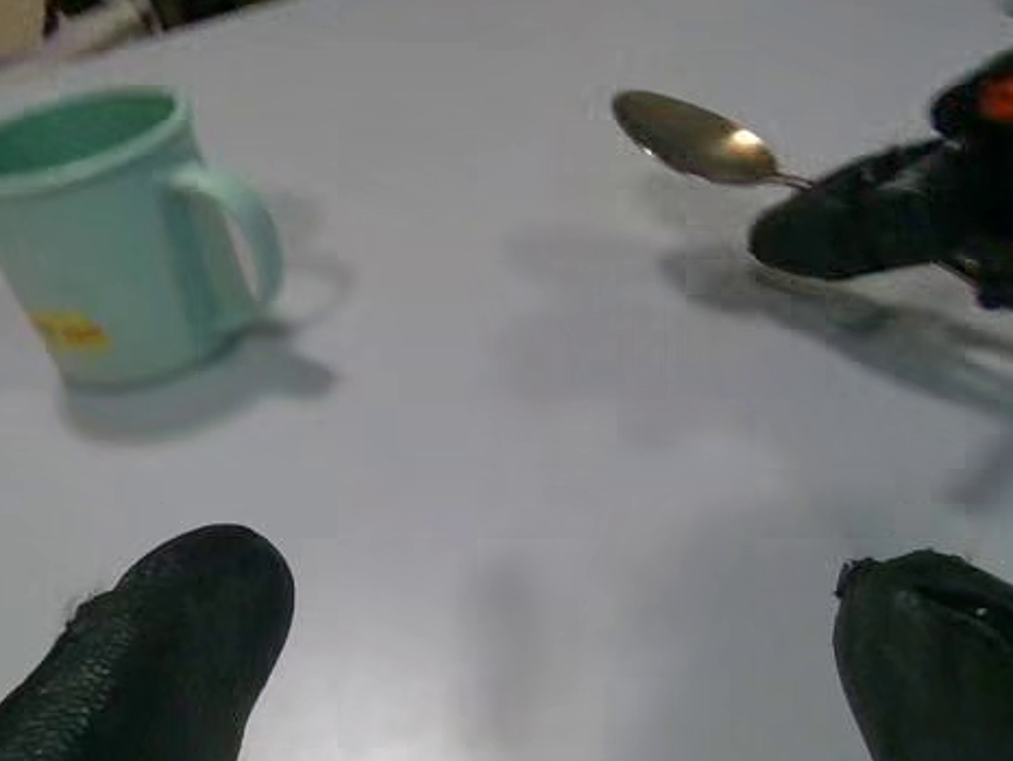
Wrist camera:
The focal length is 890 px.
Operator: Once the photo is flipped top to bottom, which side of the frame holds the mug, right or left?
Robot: Left.
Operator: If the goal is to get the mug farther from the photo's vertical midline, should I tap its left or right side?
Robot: Right.
